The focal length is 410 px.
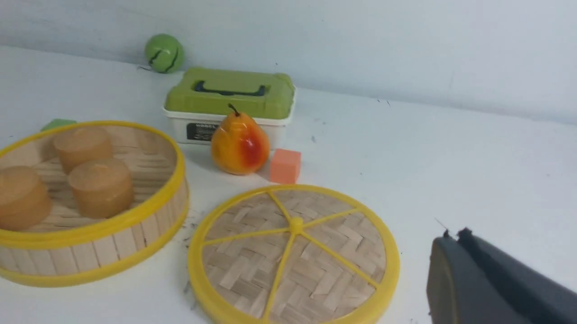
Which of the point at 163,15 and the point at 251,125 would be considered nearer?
the point at 251,125

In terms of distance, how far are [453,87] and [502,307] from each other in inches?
31.01

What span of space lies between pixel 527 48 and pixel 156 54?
711mm

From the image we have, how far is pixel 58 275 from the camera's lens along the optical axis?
401 mm

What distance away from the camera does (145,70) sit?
88.7cm

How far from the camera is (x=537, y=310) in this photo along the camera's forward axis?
7.9cm

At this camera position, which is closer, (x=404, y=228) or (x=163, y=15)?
(x=404, y=228)

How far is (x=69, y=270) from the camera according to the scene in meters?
0.400

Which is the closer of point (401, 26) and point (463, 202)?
point (463, 202)

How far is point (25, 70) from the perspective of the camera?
863mm

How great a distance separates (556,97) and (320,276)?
2.109ft

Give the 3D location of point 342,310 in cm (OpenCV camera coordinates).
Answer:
(4.1, 12.8, 37.2)

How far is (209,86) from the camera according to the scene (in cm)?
62.2

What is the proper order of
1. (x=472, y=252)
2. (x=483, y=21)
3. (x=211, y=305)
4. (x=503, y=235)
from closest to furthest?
(x=472, y=252) < (x=211, y=305) < (x=503, y=235) < (x=483, y=21)

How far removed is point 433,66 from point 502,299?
0.770 metres

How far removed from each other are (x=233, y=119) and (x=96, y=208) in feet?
0.639

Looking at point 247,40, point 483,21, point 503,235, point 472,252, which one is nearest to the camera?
point 472,252

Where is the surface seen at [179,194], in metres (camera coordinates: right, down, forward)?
(-0.136, 0.029, 0.472)

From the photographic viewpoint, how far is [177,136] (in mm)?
633

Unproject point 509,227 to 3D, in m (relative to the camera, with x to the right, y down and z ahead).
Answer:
(0.261, 0.072, 0.507)

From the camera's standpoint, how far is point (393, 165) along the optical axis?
0.615 meters

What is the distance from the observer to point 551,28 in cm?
71.0

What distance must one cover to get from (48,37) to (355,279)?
0.928 metres
